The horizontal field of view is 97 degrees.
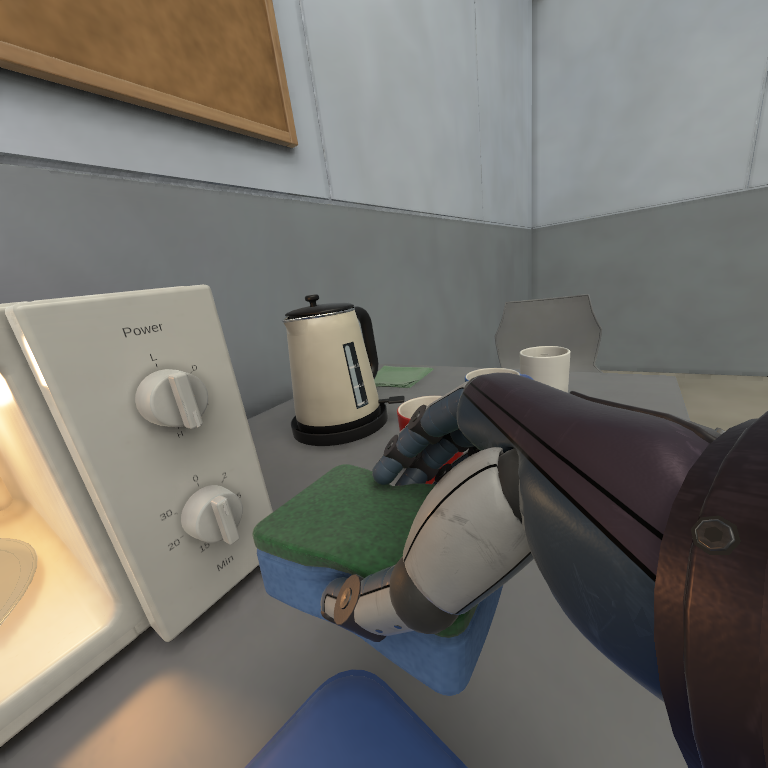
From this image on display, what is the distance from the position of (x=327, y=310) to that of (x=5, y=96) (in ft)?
1.589

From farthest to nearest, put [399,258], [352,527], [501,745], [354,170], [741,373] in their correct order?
[741,373]
[399,258]
[354,170]
[501,745]
[352,527]

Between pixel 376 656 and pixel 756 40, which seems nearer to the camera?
pixel 376 656

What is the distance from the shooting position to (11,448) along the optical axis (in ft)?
1.025

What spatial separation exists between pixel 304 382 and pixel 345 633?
0.367 metres

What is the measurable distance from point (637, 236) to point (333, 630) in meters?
3.120

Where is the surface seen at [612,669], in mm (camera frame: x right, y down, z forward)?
(146, 182, 216)

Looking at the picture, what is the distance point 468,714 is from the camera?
0.668 feet

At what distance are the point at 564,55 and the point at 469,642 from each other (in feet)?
11.371

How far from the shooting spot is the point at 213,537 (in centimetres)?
25.4

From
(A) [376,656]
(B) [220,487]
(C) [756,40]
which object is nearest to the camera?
(A) [376,656]

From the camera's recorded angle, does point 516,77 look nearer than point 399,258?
No

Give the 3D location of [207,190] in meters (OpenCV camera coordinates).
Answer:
(-0.341, -0.374, 0.652)

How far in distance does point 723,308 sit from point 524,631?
10.170 ft

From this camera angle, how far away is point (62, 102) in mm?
479

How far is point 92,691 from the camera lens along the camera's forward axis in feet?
0.802

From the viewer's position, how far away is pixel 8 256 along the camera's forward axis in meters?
0.449

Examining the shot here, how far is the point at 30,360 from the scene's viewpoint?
19.6 centimetres

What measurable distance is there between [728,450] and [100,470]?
28.4cm

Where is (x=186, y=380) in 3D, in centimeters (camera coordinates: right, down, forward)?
(-12.9, -0.2, 22.0)

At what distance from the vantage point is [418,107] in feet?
4.080

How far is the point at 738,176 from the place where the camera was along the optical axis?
207.6 centimetres

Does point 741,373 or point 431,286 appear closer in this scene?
point 431,286
